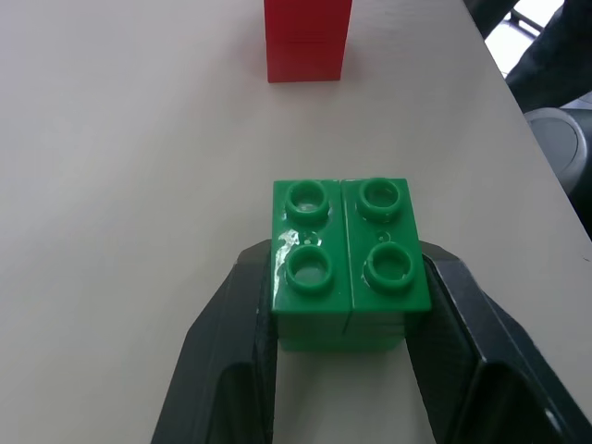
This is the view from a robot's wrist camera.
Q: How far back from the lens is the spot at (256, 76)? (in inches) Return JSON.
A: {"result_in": 6.2}
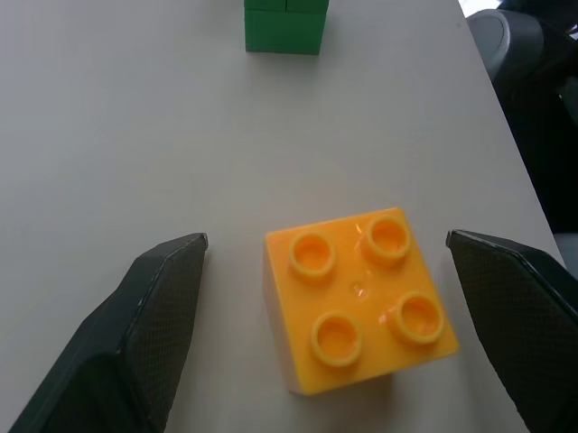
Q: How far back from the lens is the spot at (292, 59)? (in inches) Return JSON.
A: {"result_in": 5.6}
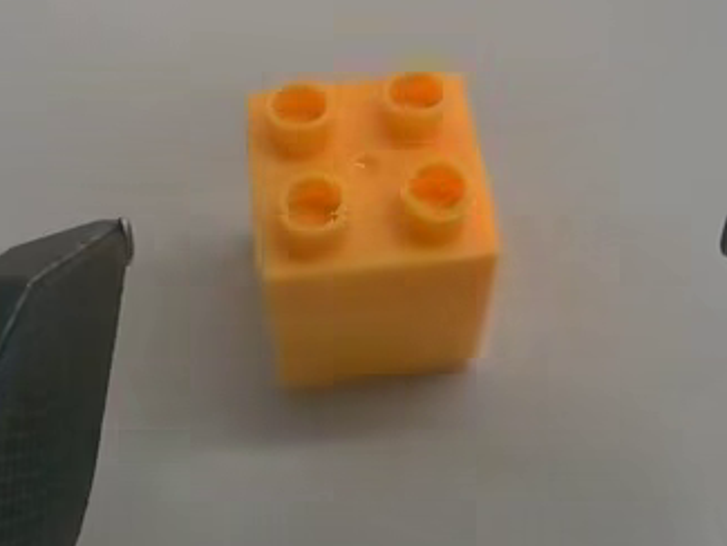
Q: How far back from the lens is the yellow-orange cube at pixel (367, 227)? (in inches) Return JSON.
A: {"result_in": 4.1}
